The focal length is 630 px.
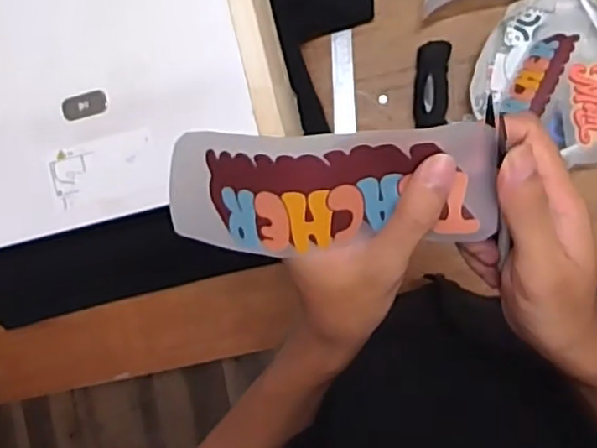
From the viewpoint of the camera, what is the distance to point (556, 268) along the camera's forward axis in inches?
11.21

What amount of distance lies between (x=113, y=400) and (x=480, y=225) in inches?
60.04

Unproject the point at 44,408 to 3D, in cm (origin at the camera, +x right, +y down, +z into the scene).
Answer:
(-65.0, 47.2, 163.8)

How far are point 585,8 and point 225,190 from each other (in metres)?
0.580

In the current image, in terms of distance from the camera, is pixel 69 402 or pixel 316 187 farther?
pixel 69 402

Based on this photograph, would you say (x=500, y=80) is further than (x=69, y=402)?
No

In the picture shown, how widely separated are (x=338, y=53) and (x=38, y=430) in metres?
1.340

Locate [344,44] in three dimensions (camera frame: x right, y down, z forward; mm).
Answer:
(57, -222, 780)

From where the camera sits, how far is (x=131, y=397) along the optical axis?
1.629 meters

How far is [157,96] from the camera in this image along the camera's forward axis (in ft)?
2.172

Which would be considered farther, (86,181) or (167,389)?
(167,389)

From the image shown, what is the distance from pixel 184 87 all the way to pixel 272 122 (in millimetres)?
105

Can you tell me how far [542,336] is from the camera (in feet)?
0.991

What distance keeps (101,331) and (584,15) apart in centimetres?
71.0

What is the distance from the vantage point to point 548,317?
0.295m

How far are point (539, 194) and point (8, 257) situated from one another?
0.703 m

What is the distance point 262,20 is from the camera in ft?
2.094

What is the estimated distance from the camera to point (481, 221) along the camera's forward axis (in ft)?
0.974

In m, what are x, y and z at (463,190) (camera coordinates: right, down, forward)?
(0.078, -0.016, 0.295)

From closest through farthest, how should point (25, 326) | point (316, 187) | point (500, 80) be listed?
1. point (316, 187)
2. point (500, 80)
3. point (25, 326)

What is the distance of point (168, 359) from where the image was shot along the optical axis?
860mm

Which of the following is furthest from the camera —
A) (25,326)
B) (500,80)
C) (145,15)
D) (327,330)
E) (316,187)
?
(25,326)

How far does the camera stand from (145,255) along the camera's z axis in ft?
2.916
